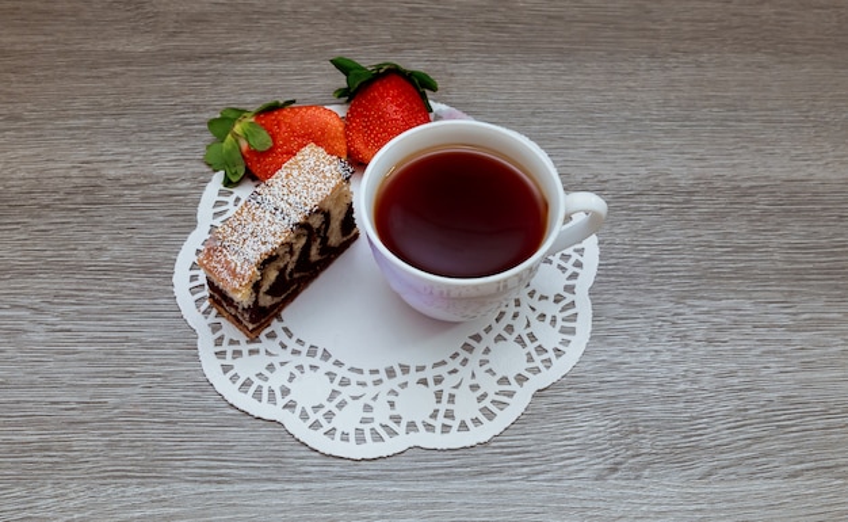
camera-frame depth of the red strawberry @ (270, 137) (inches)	23.9
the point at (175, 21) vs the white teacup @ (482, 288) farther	point at (175, 21)
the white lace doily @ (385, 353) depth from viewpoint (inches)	22.1
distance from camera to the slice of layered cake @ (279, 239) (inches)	21.6
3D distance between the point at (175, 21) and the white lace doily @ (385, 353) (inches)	9.5
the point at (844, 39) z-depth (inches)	27.3
